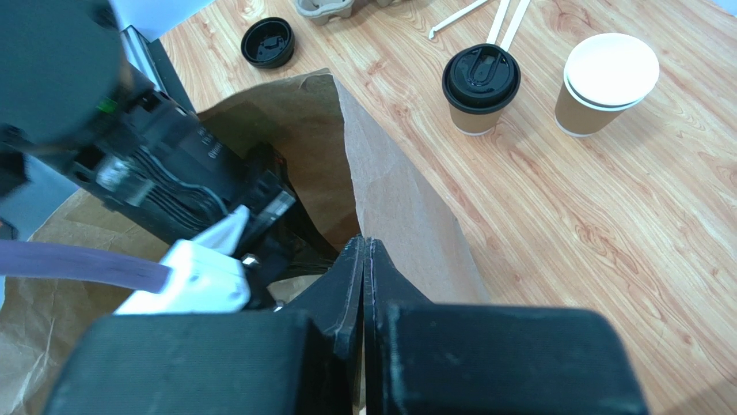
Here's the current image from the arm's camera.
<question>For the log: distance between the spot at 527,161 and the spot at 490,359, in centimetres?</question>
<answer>approximately 51.0 cm</answer>
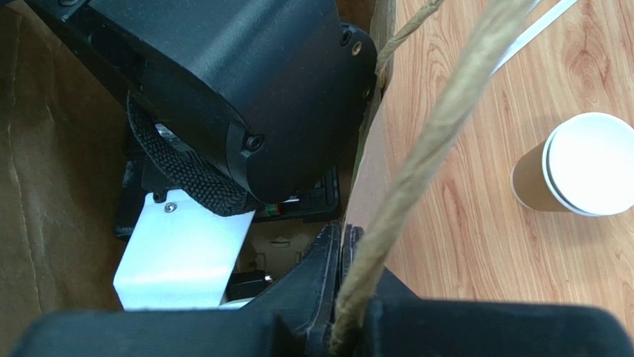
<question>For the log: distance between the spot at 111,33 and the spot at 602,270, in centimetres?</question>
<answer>approximately 49.6 cm</answer>
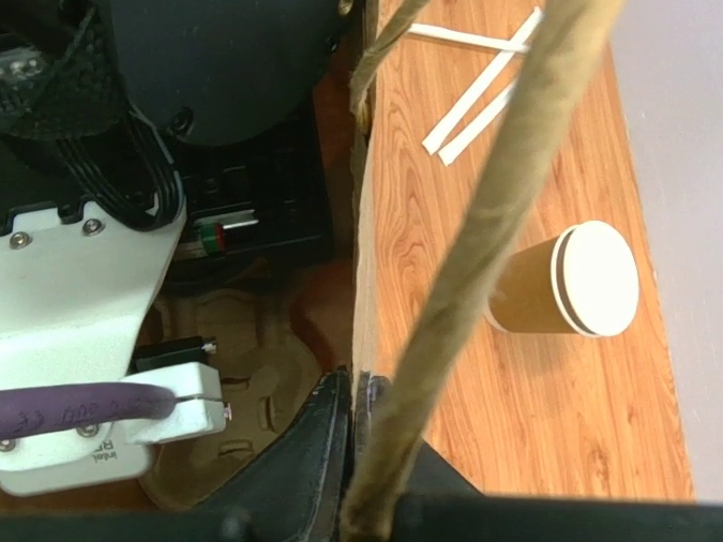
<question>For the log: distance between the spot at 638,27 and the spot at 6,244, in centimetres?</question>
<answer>approximately 73.4 cm</answer>
